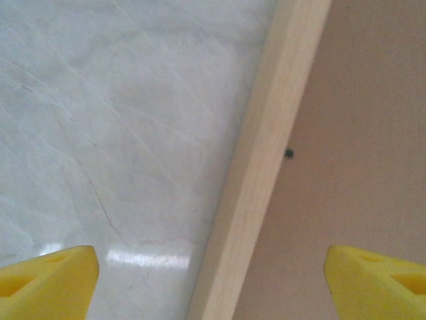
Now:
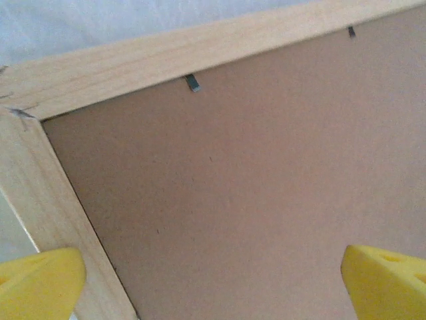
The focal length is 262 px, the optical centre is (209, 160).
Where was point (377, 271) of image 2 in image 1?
on the gripper
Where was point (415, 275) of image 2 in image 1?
on the gripper
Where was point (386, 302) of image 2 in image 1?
on the gripper
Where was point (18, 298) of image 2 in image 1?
on the gripper
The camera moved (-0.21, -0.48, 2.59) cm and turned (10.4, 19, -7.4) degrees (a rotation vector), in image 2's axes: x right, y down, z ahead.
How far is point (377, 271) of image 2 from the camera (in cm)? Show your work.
In image 1: it moves with the camera, so can't triangulate
Depth by eye ≈ 7.5 cm
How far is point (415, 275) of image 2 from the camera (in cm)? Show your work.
In image 1: it moves with the camera, so can't triangulate
Depth by eye ≈ 6.8 cm
